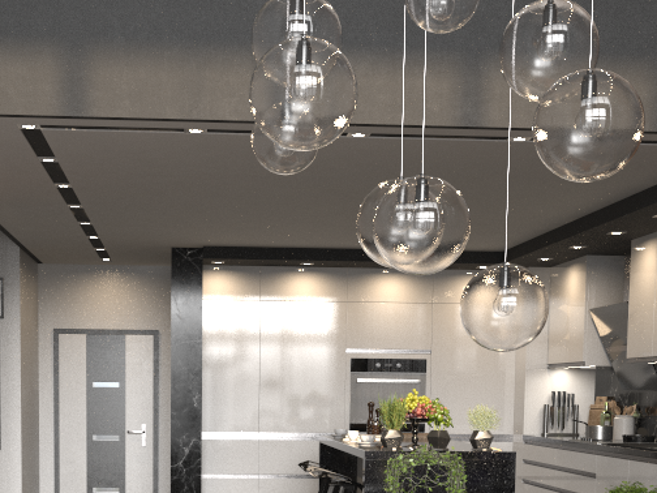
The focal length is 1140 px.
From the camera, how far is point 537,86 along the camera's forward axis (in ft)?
9.64

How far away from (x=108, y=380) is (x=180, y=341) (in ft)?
5.13

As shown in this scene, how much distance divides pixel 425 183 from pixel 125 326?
26.8 feet

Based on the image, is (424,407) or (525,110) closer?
(525,110)

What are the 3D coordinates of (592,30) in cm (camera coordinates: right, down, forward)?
(62, -49, 293)

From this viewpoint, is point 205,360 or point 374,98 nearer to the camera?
point 374,98

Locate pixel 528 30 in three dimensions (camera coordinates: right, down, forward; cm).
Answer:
(47, -49, 291)

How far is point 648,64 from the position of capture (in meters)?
5.38

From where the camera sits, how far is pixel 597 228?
300 inches

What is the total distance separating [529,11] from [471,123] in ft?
7.59

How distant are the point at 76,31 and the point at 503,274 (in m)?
2.67

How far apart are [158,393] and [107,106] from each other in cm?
592

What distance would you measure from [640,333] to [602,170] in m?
5.46

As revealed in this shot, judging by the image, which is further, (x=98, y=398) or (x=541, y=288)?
(x=98, y=398)

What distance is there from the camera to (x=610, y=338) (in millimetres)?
8678

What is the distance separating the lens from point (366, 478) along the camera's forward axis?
6.58m

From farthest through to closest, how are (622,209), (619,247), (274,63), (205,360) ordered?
(205,360)
(619,247)
(622,209)
(274,63)

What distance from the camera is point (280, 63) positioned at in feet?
8.31

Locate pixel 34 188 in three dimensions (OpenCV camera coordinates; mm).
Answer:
(-1705, -335, 6757)

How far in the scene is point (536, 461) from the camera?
364 inches

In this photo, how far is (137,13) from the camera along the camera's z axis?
512 centimetres

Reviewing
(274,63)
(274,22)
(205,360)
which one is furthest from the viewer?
(205,360)

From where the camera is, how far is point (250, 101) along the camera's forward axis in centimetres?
260
